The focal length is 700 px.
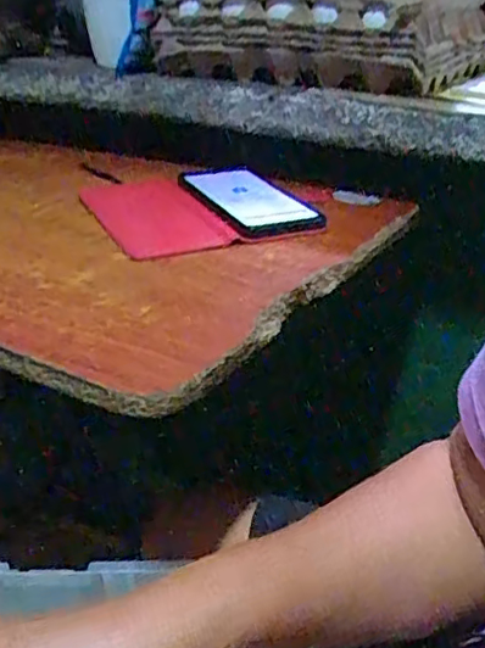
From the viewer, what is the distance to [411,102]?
2.025 ft

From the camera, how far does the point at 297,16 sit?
2.111 feet

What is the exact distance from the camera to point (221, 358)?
0.422 metres

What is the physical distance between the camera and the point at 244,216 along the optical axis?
614mm

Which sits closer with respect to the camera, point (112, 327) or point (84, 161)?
point (112, 327)

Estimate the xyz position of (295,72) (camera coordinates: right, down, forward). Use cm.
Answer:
(5.0, -23.3, 65.6)

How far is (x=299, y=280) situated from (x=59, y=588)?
0.282 m

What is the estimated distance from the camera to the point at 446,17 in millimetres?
651

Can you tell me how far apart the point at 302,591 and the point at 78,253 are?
0.334 metres

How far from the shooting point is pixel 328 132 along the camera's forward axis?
0.661 meters

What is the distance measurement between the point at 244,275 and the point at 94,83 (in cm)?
35.1

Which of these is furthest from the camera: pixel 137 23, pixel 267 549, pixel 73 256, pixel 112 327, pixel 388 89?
pixel 137 23

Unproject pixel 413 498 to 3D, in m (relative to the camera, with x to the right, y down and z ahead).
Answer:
(0.092, 0.094, 0.370)

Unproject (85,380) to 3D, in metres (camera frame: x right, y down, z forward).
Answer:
(-0.087, 0.032, 0.398)

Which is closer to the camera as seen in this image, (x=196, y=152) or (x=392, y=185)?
(x=392, y=185)

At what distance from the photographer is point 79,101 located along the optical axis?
0.761 metres

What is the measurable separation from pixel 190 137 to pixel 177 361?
36.7cm

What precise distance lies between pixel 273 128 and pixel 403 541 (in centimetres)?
45.2

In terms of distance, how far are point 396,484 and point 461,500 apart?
36 millimetres

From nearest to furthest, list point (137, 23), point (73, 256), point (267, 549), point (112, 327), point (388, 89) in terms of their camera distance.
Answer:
point (267, 549), point (112, 327), point (73, 256), point (388, 89), point (137, 23)

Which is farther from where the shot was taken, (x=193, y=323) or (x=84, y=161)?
(x=84, y=161)

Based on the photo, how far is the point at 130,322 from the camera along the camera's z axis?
18.06 inches

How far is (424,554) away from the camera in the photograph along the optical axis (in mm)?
349
